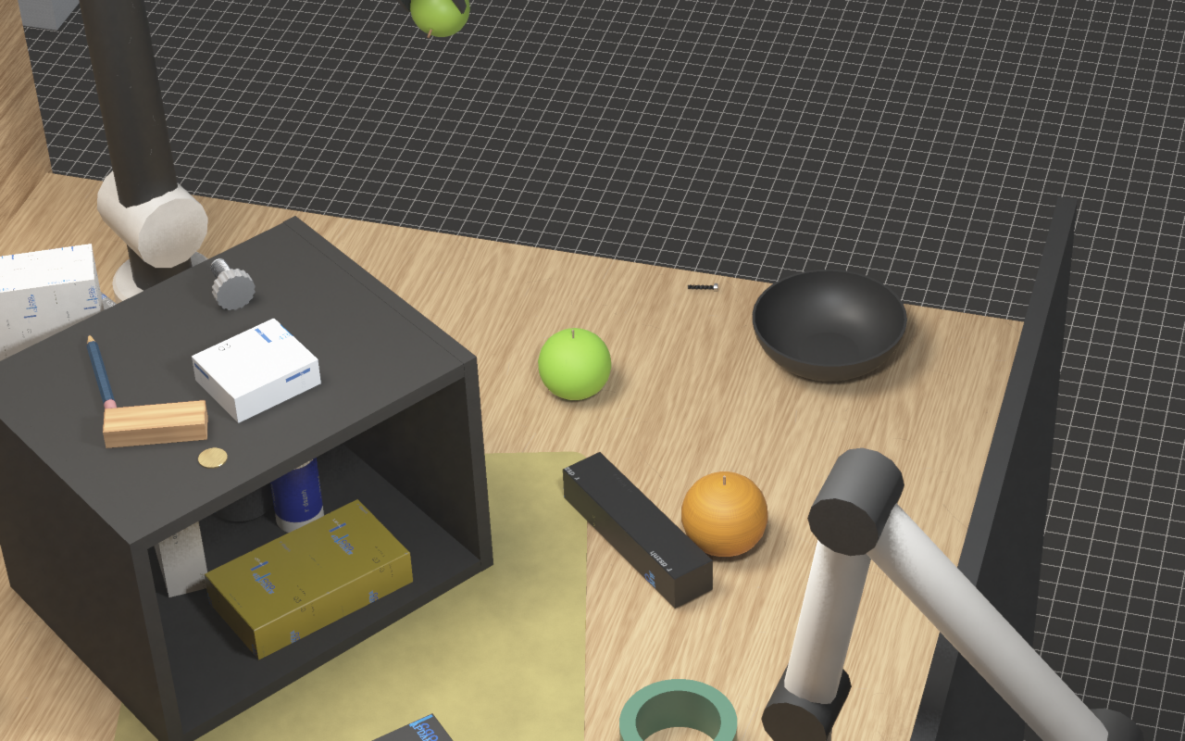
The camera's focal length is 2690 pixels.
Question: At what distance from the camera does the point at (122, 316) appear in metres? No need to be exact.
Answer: 2.5 m

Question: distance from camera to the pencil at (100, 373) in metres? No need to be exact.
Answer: 2.4 m

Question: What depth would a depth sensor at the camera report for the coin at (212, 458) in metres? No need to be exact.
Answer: 2.3 m

